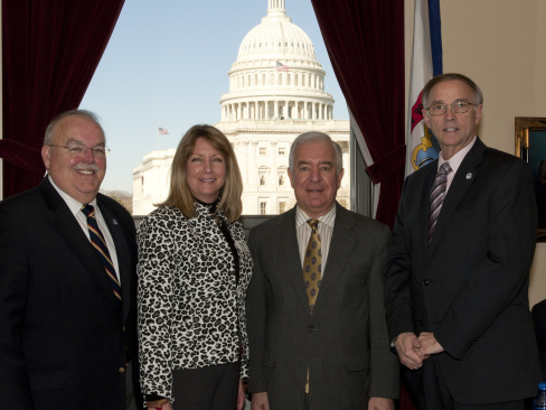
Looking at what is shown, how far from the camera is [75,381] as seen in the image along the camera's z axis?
6.77 feet

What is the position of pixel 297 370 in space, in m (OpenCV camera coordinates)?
(0.09, 0.61, 2.44)

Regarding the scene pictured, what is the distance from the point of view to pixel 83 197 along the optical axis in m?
2.23

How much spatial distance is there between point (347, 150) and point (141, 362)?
8.14 ft

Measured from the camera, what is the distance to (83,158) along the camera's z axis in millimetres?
2202

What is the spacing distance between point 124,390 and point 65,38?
2.24 meters

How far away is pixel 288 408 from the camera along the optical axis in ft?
8.00

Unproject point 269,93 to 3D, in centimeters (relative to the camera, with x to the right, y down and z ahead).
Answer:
(-2, -73, 430)

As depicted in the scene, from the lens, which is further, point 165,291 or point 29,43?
point 29,43

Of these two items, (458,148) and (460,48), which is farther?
(460,48)

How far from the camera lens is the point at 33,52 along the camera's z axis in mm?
3646

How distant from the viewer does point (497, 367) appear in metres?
2.17

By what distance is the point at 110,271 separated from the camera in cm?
223

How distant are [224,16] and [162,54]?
47cm

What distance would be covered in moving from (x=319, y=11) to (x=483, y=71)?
116cm

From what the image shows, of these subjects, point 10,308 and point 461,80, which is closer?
point 10,308

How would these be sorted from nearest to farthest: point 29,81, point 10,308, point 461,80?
point 10,308, point 461,80, point 29,81

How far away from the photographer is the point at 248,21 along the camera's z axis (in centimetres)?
425

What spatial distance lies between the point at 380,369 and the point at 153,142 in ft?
7.34

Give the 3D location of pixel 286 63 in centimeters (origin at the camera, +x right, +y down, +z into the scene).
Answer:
(9, -92, 429)

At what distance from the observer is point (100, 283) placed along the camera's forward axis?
214 centimetres

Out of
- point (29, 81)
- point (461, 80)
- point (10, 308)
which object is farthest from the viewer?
point (29, 81)

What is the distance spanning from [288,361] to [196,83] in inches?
90.0
